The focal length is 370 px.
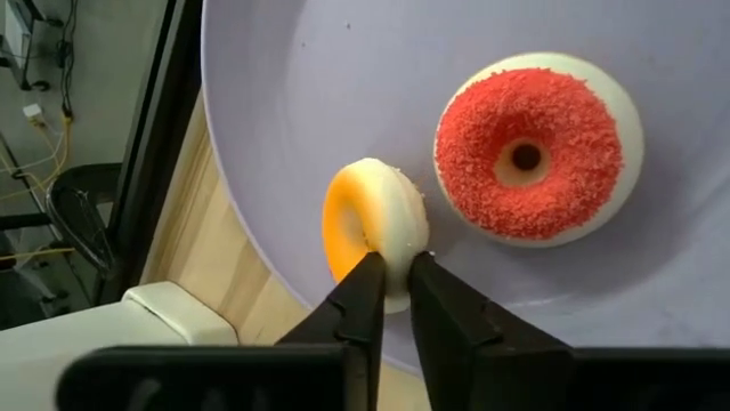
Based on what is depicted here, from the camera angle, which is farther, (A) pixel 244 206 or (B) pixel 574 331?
(A) pixel 244 206

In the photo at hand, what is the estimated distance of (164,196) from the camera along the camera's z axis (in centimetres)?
23.2

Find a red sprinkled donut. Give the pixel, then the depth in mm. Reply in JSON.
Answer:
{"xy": [532, 148], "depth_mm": 89}

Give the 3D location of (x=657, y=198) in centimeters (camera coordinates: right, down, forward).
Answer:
(7.0, -0.3, 8.8)

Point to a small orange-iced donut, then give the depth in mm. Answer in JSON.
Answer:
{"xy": [372, 223], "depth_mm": 107}

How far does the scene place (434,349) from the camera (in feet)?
0.260

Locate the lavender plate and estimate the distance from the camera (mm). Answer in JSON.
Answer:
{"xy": [342, 80], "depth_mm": 141}

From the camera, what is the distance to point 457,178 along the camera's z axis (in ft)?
0.316

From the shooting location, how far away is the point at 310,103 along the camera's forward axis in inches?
5.87

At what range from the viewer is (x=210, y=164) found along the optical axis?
7.94 inches

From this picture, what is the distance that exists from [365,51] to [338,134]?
0.032 metres

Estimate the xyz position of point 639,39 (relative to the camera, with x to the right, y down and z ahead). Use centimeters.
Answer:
(6.6, -4.1, 8.8)

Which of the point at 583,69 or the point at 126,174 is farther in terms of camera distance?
the point at 126,174

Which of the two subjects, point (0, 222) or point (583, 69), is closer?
point (583, 69)

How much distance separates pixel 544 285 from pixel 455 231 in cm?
3.2

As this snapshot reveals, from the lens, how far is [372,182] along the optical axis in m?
0.110

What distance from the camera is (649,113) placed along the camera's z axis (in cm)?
8.9

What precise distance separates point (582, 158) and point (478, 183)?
0.078 feet

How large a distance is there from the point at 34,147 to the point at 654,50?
11.725 ft

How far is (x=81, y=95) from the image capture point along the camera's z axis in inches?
85.72
